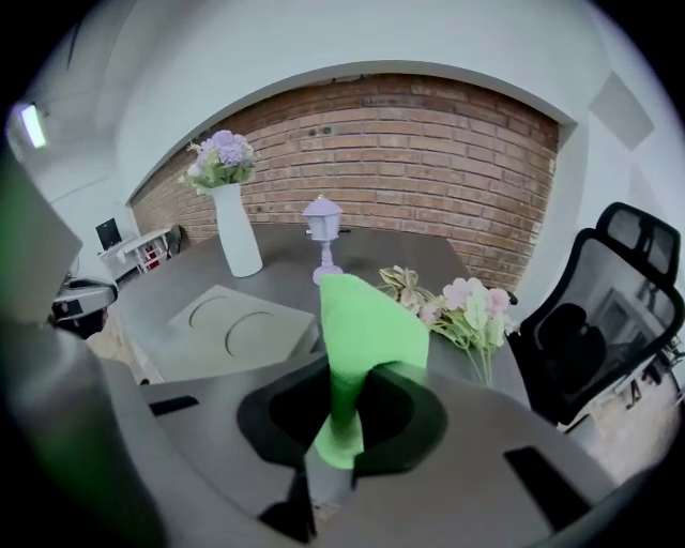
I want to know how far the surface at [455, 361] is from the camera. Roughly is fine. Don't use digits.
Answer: One hundred ninety-eight millimetres.
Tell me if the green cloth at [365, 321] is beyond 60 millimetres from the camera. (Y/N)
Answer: Y.
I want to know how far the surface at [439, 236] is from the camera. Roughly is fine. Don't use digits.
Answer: Six hundred sixty-six millimetres.
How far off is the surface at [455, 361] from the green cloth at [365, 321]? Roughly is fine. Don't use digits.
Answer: Two hundred seven millimetres.
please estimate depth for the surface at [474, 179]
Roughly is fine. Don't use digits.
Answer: Five hundred millimetres.
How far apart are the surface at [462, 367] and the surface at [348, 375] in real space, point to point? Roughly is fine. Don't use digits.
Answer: Two hundred sixteen millimetres.
